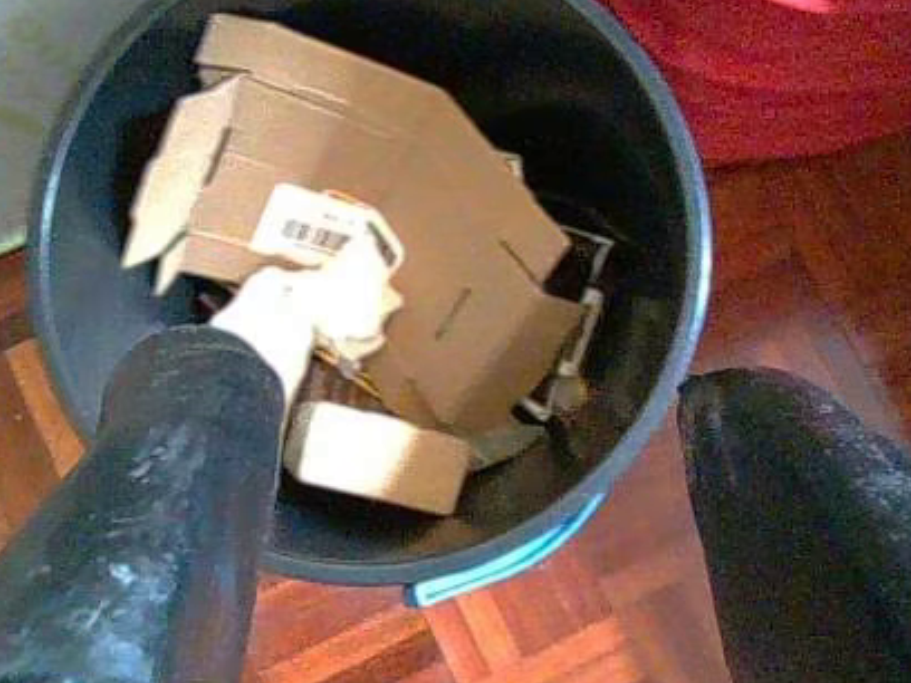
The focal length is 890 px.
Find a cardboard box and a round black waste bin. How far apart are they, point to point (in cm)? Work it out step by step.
Cardboard box: at (342, 449), depth ≈ 43.4 cm
Round black waste bin: at (432, 3), depth ≈ 42.5 cm
Difference across the image ≈ 22.1 cm
Depth difference = 43.4 - 42.5 = 0.9 cm
Straight-line distance = sqrt(difference across the image^2 + depth difference^2) = sqrt(22.1^2 + 0.9^2) = 22.1 cm
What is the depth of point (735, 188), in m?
0.671
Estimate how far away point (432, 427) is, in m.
0.471
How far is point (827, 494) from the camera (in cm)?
7.1
